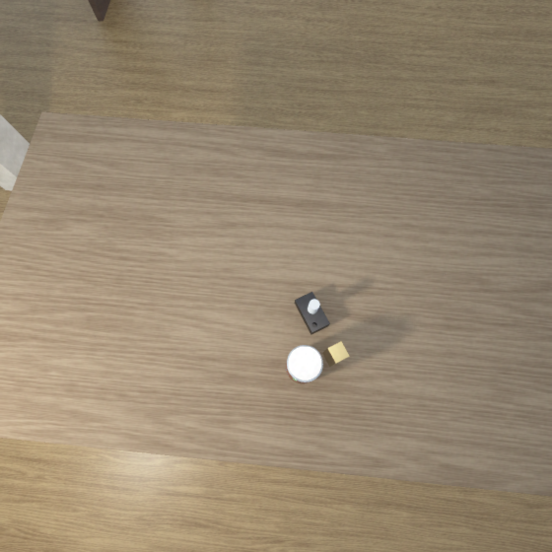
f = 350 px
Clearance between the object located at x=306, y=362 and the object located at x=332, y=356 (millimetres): 21 millimetres
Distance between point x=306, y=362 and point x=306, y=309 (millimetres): 150 millimetres
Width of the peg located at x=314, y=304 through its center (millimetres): 24 millimetres
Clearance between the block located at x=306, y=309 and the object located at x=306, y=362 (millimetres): 42 millimetres
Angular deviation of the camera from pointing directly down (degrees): 19 degrees
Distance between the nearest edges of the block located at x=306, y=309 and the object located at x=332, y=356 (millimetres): 49 millimetres
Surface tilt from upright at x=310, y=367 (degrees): 90 degrees
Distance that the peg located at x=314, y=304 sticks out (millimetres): 45 millimetres
